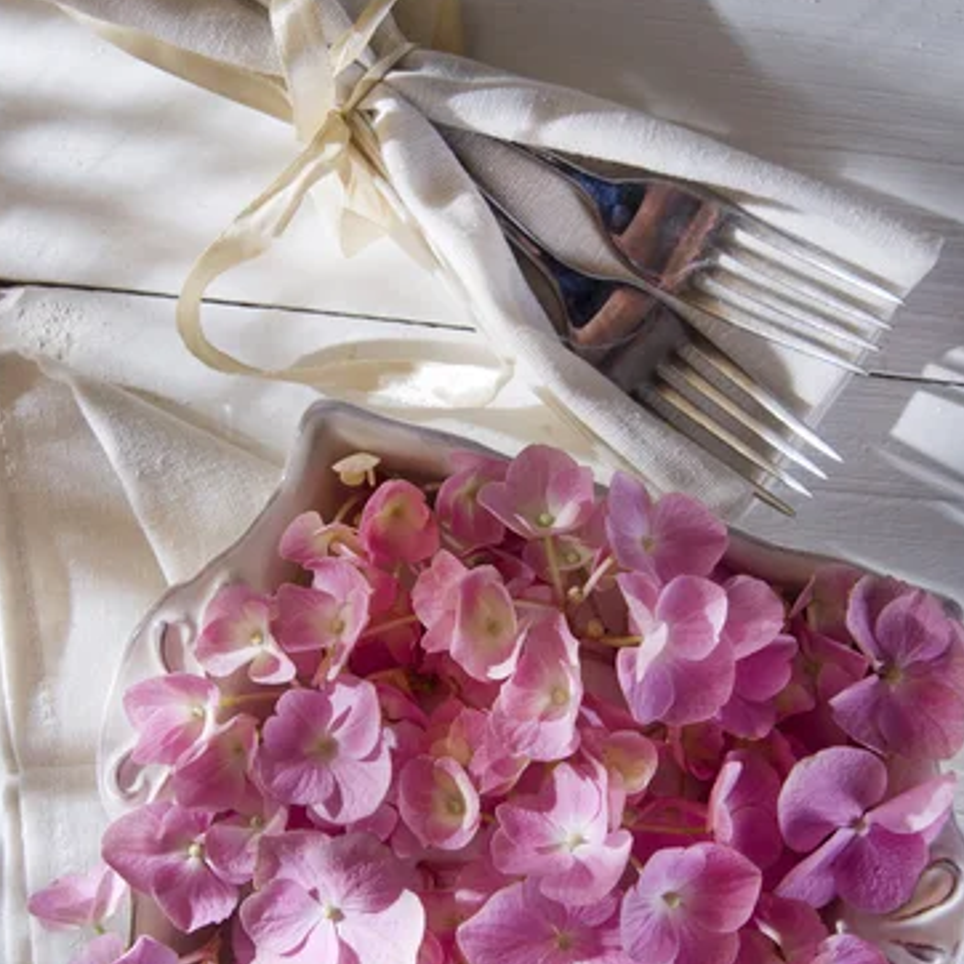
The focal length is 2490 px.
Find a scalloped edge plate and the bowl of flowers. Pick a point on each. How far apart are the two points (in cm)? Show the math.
Scalloped edge plate: at (898, 938), depth ≈ 54.9 cm
Bowl of flowers: at (520, 837), depth ≈ 49.9 cm
Gap in the image plane ≈ 8.9 cm
Depth gap = 54.9 - 49.9 = 5.0 cm
Total distance = √(gap in the image plane² + depth gap²) = √(8.9² + 5.0²) = 10.2 cm
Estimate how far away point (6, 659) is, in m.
0.646
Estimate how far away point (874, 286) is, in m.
0.611
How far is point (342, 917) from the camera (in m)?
0.504
